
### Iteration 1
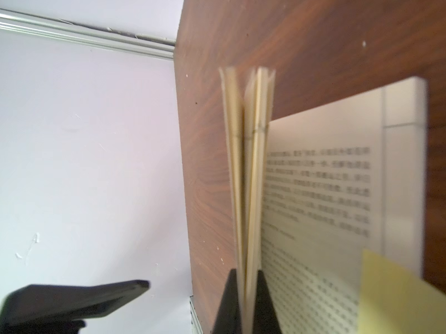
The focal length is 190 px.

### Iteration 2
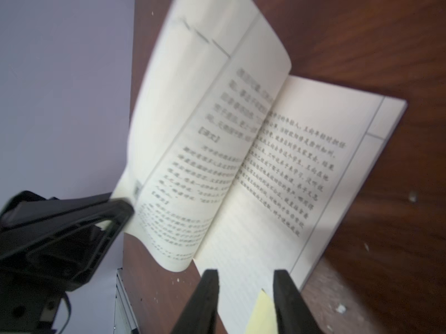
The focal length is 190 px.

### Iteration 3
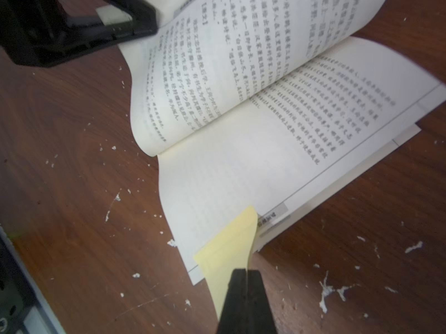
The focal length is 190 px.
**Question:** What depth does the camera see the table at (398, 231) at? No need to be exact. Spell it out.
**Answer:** Five inches.

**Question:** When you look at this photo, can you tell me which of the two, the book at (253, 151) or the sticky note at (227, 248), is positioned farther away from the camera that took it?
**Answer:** The book.

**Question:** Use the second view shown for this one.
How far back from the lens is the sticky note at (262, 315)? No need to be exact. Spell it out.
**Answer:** Five inches.

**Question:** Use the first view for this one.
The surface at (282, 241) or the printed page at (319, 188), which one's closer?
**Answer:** The printed page at (319, 188).

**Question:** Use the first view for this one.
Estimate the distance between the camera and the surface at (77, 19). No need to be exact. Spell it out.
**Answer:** Twenty inches.

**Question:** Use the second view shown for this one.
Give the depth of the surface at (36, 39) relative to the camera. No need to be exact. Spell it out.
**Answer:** Seventeen inches.

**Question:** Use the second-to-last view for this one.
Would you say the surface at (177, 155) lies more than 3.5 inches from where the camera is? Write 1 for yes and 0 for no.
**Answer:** 1

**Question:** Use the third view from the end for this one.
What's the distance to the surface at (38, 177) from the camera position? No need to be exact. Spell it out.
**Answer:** Nineteen inches.

